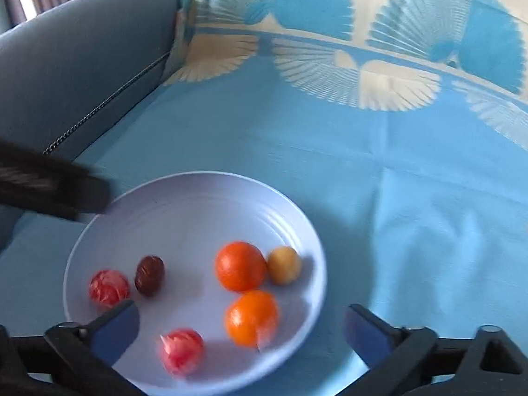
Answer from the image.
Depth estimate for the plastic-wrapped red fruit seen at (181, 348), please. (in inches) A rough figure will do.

8 in

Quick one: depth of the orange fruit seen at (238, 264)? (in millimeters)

236 mm

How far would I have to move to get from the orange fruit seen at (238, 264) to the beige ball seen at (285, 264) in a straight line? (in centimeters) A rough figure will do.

3 cm

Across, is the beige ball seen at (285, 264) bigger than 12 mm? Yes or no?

Yes

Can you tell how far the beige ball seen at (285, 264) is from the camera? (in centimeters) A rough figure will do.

25 cm

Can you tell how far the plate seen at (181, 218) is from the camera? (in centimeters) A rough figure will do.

29 cm

